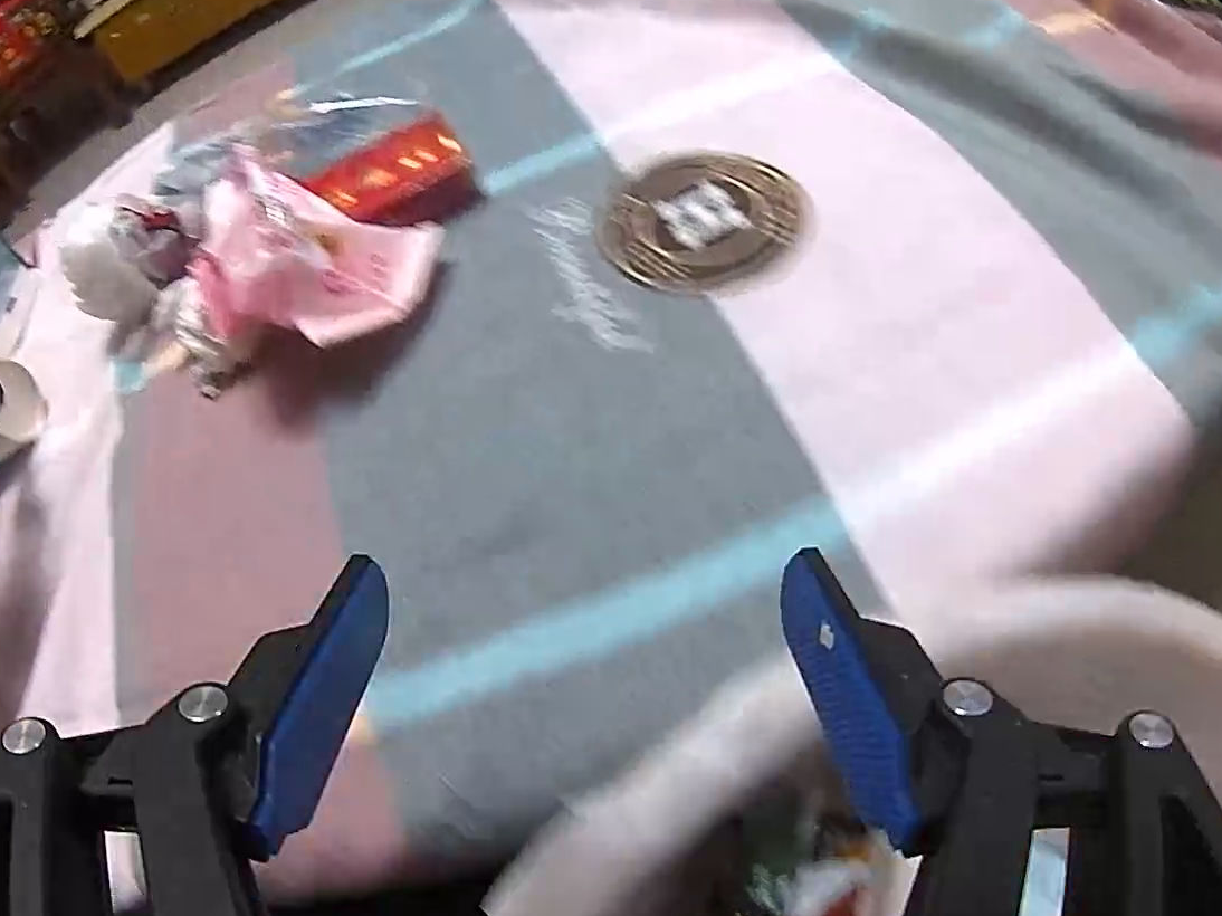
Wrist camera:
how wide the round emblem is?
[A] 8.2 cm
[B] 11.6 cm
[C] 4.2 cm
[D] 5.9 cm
A
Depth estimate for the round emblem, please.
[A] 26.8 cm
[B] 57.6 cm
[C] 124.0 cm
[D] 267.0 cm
A
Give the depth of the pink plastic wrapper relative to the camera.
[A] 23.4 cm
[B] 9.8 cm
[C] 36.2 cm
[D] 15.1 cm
A
